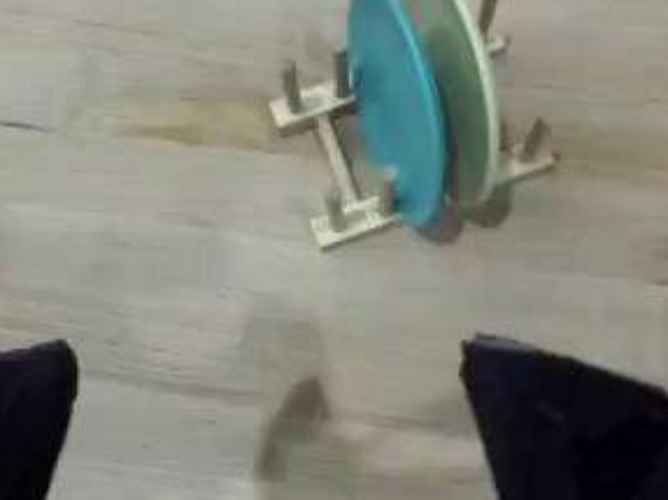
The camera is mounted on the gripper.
Looking through the camera, the spot at (315, 12) is about 483 millimetres away.
The z-distance from the camera to the spot at (222, 217) is 461 millimetres.
The spot at (75, 110) appears at a camera distance of 478 millimetres.
The photo places the spot at (382, 315) at a depth of 446 millimetres.
distance from the spot at (382, 315) to the spot at (231, 117) is roughly 138 millimetres
The spot at (231, 117) appears at a camera distance of 472 millimetres.
